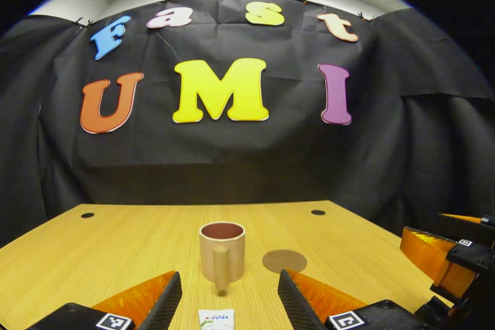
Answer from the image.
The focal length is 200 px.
- width of the cup located at column 218, row 264: 0.066 m
- line length the cup located at column 218, row 264 to the coaster located at column 279, row 259: 0.155 m
- farthest of the cup located at column 218, row 264 and the coaster located at column 279, row 259: The coaster
